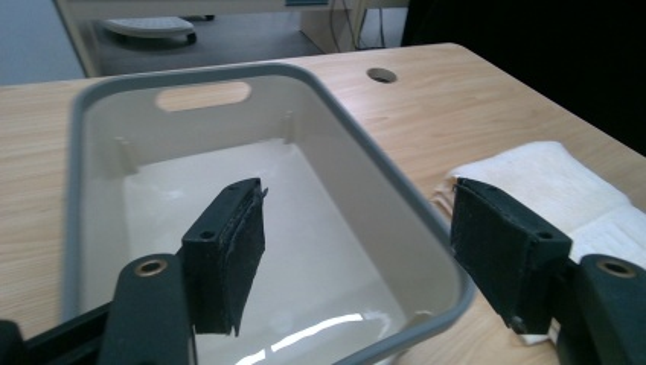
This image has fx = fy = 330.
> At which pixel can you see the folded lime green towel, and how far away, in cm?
No folded lime green towel visible.
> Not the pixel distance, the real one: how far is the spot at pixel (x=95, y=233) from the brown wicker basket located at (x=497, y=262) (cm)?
Brown wicker basket not found.
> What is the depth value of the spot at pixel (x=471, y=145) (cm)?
Approximately 41.9 cm.
